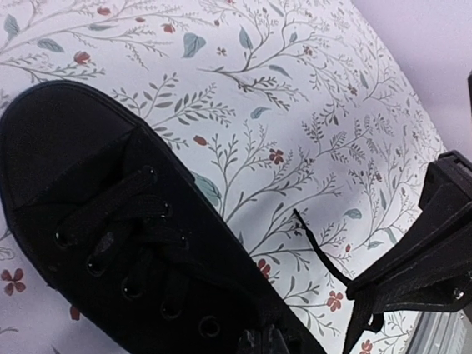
Q: If you were moving the shoe instead, would you move it right or left, as the camera sees it, to put it dead centre?
A: right
Q: If a curtain were drawn across the photo starting from the left edge, would the shoe be hidden before the centre is?
A: yes
